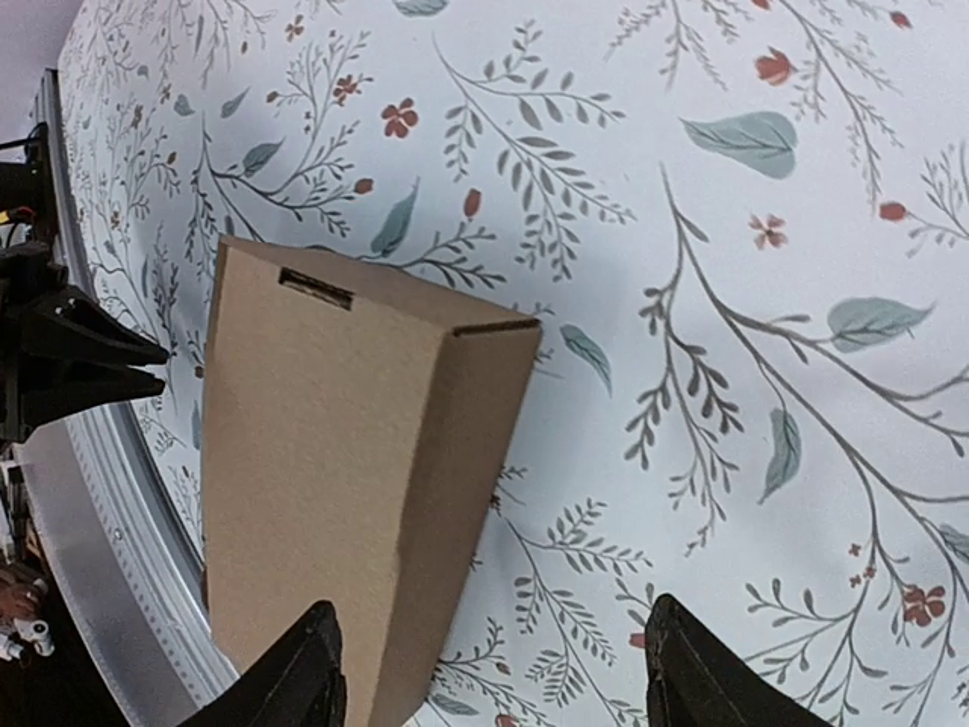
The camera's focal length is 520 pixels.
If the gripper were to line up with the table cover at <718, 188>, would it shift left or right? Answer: Right.
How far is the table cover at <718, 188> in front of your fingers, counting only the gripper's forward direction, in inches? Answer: 3 inches.
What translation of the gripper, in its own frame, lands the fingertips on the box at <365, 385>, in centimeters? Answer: Left 3 centimeters, up 3 centimeters, forward 5 centimeters.
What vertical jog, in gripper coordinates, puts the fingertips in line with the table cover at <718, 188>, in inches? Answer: Up 3 inches.
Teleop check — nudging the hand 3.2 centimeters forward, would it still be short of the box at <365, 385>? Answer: Yes.
